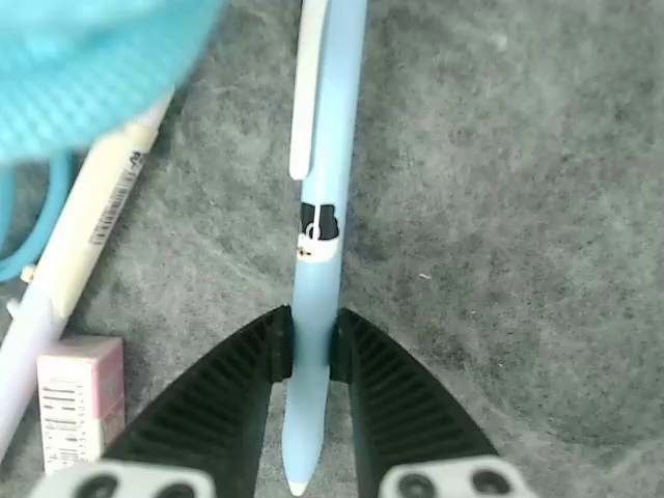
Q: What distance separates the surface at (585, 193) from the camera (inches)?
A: 5.0 in.
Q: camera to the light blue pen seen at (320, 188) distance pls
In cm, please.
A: Looks like 11.1 cm.
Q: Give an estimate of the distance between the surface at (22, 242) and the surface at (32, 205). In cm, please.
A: They're about 1.1 cm apart.
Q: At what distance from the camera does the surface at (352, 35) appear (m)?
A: The depth is 0.106 m.
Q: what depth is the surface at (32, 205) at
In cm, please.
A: About 12.6 cm from the camera.
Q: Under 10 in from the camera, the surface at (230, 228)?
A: Yes
